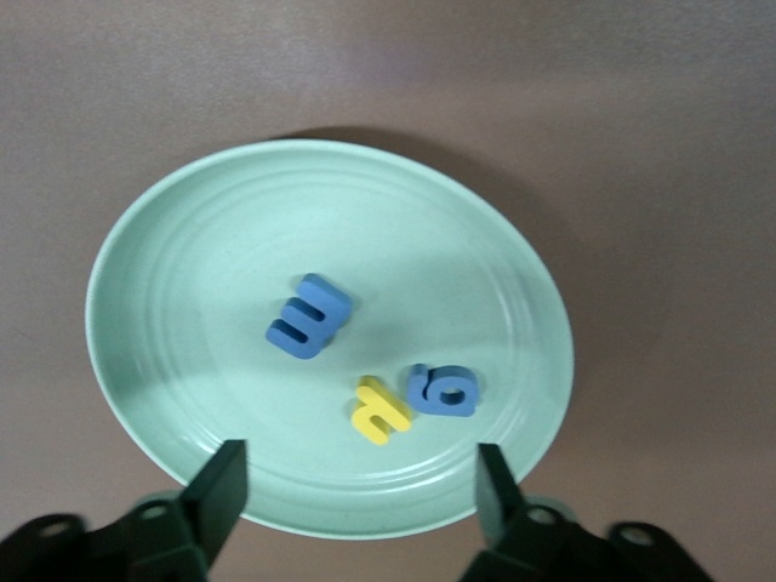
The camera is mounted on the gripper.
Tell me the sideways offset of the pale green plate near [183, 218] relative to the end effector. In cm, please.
Left 6.9 cm
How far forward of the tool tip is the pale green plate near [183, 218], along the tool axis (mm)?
22 mm
